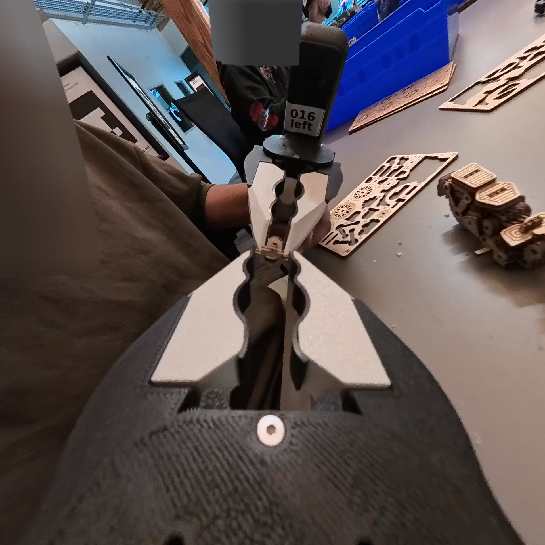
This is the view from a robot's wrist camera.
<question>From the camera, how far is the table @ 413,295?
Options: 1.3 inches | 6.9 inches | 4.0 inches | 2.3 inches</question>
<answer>6.9 inches</answer>
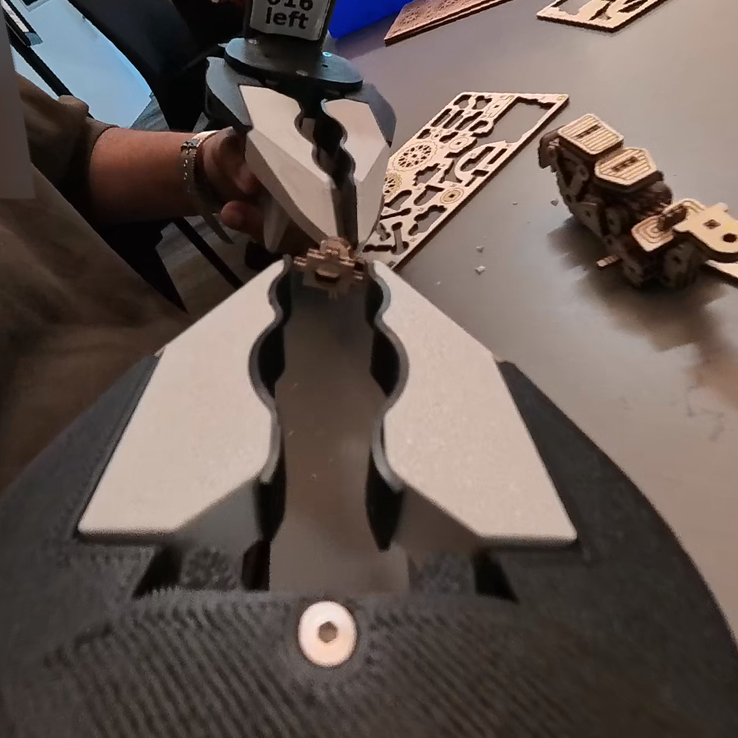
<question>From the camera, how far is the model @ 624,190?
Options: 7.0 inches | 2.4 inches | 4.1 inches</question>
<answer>7.0 inches</answer>
